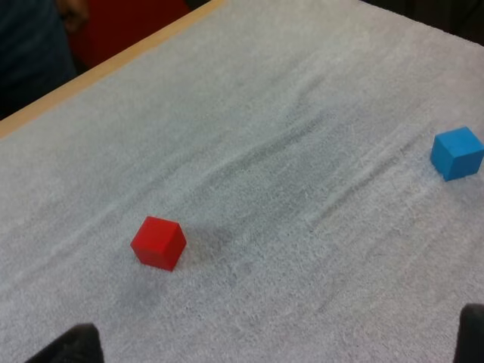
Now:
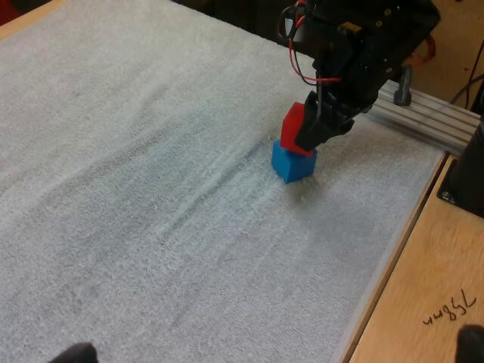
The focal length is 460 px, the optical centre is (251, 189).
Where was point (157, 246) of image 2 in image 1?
[306, 232]
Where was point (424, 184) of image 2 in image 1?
out of view
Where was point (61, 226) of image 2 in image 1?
[221, 205]
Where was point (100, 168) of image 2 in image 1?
[257, 154]
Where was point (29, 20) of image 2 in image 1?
[200, 14]
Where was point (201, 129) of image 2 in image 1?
[355, 120]
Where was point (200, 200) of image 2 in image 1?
[351, 192]
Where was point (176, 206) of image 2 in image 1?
[326, 195]
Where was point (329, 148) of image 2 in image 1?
out of view
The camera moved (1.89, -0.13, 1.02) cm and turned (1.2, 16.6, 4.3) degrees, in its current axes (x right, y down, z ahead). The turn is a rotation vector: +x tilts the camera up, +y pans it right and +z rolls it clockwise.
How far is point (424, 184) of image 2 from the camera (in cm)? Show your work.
In image 1: out of view, so can't triangulate
Depth ≈ 59.9 cm
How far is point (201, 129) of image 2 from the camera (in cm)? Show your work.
In image 1: (355, 120)
Lens distortion: small
Corrected for the turn = (355, 120) rotated by (-1.2, -16.6, -4.3) degrees = (215, 129)
Disparity in x = 215 - 201 = 14 px
Pixels from centre = 215 - 251 = -36 px
Depth = (focal length · move right - pixels from centre · move ahead) / disparity = (460 · 1.89 - (-36) · 1.02) / 14 = (869.4 - (-36.72)) / 14 = 906.12 / 14 = 64.7 cm
